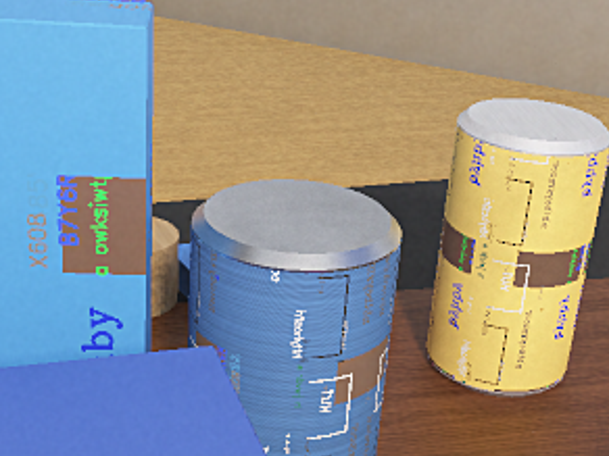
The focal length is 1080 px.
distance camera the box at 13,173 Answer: 34.4 cm.
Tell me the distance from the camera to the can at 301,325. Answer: 35.4 cm.
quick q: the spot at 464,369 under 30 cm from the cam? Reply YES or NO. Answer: NO.
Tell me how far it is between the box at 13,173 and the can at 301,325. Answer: 10.4 cm.
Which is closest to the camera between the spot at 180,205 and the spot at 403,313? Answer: The spot at 403,313.
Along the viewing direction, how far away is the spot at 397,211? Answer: 67.6 cm.
